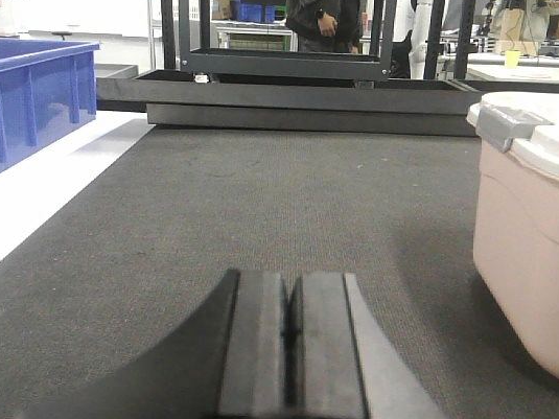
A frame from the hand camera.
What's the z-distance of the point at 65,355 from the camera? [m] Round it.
0.35 meters
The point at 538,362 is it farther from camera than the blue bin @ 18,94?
nope
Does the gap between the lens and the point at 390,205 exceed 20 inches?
yep
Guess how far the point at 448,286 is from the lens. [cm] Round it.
45 centimeters
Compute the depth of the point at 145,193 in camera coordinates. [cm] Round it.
67 centimeters
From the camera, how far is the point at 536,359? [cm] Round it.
34 centimeters
